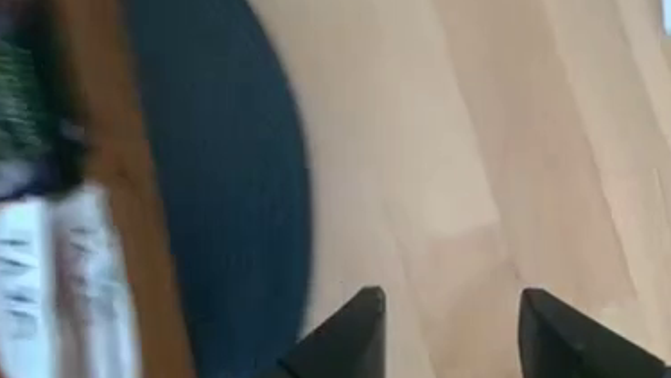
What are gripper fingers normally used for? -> They are used to grasp and hold objects.
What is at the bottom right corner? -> A dark gripper finger
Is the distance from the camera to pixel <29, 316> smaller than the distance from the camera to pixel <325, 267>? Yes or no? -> Yes
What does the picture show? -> A blurry view of a light wooden surface with a dark curved shape, a brown wooden edge and white items with dark markings on the left, and two dark gripper fingers at the bottom.
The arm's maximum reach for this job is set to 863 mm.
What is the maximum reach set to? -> 863 mm
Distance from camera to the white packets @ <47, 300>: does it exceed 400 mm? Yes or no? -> No
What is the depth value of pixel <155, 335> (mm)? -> 210
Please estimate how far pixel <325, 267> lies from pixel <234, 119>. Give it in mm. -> 78
